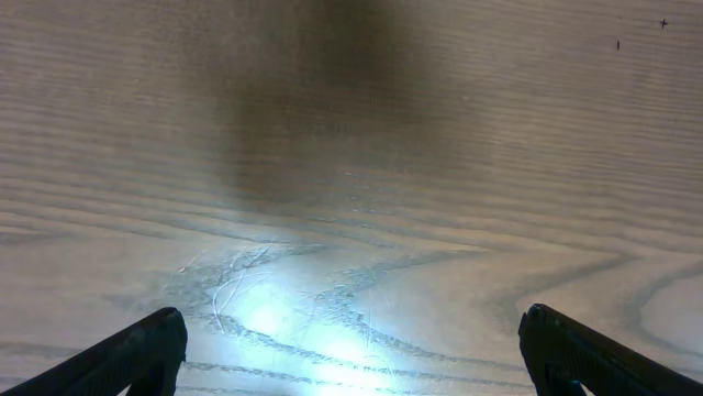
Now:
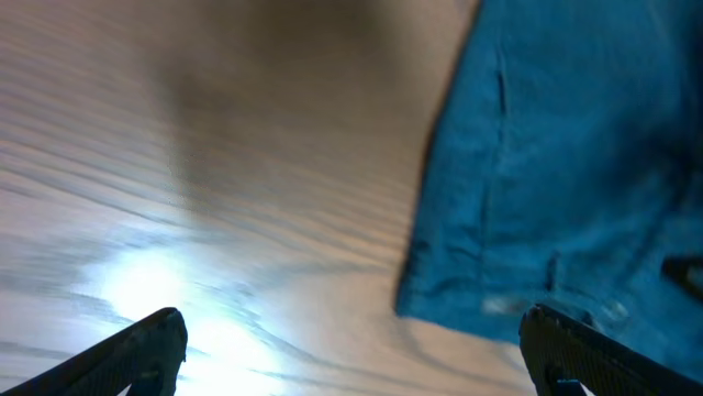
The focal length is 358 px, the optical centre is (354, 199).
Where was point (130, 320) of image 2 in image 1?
[252, 332]
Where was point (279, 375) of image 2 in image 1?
[393, 371]
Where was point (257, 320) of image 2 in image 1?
[363, 320]
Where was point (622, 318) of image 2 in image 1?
out of view
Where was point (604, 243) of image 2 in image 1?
out of view
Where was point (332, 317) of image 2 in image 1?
[434, 308]
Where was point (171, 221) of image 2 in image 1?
[267, 239]
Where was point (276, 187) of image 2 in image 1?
[354, 191]
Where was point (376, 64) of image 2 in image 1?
[426, 51]
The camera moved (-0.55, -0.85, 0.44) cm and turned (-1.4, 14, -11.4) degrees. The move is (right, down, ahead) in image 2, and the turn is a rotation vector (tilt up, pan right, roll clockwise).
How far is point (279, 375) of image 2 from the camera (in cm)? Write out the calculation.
Match in image 1: (393, 371)
Lens distortion: small
With the camera's turn undone = (393, 371) rotated by (1.4, -14, 11.4) degrees = (271, 358)
Shift in y = 358 − 375 = -17 px
Pixels from centre = 358 − 199 = 159 px
Depth = (focal length × move down − pixels from centre × move ahead) ÷ shift = (358 × (-0.85) − 159 × 0.44) ÷ (-17) = (-304.3 − 69.96) ÷ (-17) = -374.26 ÷ (-17) = 22.0 cm
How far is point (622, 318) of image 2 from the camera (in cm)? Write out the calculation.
Match in image 1: out of view, so can't triangulate
Depth ≈ 32.9 cm
